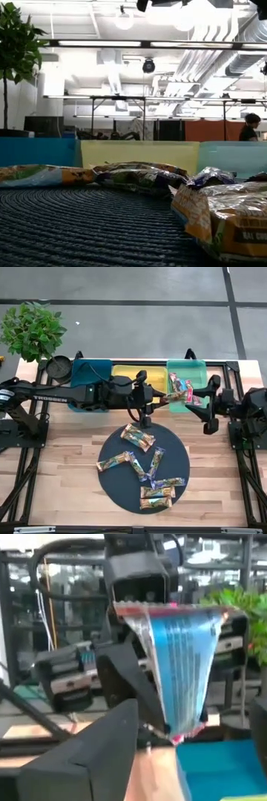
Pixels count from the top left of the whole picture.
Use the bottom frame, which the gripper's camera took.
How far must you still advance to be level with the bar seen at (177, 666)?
The bar seen at (177, 666) is 1.7 centimetres ahead.
